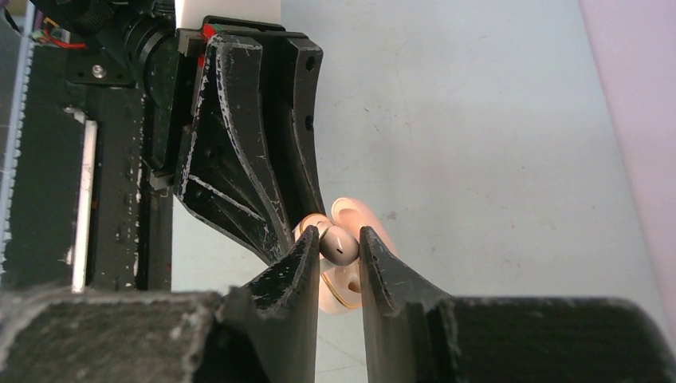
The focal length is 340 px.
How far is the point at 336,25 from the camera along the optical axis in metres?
0.504

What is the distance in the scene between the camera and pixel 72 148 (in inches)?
14.82

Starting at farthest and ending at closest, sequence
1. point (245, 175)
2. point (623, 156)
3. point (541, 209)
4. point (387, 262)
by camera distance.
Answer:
point (623, 156) > point (541, 209) > point (245, 175) > point (387, 262)

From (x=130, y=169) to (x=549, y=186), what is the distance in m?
0.582

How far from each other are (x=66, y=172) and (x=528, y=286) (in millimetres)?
592

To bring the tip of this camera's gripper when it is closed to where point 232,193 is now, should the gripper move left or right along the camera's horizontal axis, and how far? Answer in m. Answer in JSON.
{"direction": "left", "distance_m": 0.058}

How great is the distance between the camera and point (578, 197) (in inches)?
21.13

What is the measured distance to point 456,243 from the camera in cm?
46.6

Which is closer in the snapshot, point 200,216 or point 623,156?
point 200,216

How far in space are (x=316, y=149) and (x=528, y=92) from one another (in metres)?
0.376

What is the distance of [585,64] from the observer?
0.614m

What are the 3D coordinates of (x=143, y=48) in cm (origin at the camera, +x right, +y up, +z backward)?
(-11.2, 8.2, -19.3)

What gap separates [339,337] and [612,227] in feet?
1.541

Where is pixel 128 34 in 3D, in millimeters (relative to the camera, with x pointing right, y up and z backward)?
(-125, 92, -199)

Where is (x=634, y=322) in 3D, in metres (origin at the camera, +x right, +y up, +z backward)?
(0.029, -0.013, -0.034)

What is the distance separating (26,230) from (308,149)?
345mm

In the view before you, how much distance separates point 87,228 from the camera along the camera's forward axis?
364 millimetres

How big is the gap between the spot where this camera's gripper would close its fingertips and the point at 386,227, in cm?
30.6

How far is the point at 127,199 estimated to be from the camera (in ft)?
1.249

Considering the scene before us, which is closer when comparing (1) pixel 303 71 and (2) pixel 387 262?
(2) pixel 387 262

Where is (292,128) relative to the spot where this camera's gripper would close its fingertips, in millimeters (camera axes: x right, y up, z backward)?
(-26, 53, -40)

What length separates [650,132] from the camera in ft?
1.778

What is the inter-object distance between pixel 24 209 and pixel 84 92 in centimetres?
14.4

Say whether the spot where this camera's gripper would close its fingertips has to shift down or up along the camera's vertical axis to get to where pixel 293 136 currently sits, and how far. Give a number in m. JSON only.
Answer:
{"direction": "up", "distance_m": 0.048}

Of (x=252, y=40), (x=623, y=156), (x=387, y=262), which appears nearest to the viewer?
(x=387, y=262)

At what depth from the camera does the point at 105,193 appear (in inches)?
14.82

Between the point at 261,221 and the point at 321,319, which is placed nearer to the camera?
the point at 261,221
